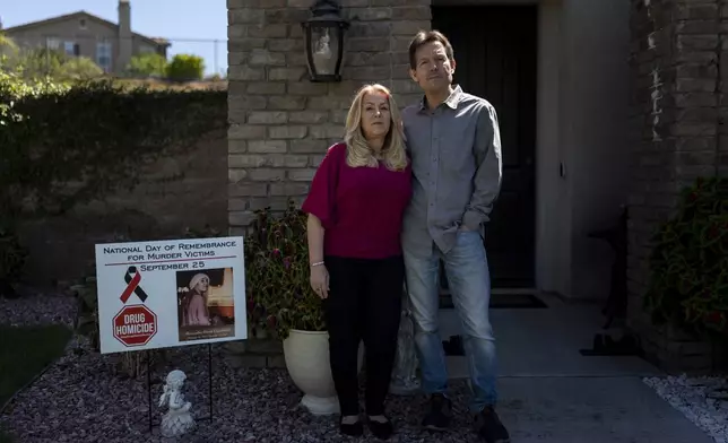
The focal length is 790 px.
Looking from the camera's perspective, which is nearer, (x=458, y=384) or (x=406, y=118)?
(x=406, y=118)

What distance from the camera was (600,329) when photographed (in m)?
5.77

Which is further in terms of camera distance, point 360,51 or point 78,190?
point 78,190

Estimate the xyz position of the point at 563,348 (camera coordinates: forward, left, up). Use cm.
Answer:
(527, -133, -85)

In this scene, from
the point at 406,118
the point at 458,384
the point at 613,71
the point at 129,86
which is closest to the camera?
the point at 406,118

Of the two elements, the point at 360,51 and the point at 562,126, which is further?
the point at 562,126

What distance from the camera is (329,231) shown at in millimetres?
3650

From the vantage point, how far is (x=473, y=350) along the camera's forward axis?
12.2 ft

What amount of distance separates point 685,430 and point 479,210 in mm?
1513

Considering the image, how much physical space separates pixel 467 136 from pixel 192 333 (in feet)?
5.35

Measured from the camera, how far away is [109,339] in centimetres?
375

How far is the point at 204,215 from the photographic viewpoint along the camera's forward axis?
25.0 feet

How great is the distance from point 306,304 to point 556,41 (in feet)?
12.5

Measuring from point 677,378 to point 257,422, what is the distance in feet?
8.01

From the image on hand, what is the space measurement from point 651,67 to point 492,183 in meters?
1.94

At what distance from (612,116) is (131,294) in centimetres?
435

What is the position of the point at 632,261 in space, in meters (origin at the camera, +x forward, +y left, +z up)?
(5.24, -1.78, -0.27)

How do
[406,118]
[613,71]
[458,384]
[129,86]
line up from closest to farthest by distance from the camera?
[406,118] → [458,384] → [613,71] → [129,86]

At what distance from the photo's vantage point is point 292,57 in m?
4.67

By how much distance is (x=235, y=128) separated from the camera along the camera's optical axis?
4684mm

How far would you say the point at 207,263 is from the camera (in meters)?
3.88

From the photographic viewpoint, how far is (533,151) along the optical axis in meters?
7.05

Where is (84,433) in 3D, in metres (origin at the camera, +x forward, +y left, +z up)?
(3.95, 1.39, -1.05)
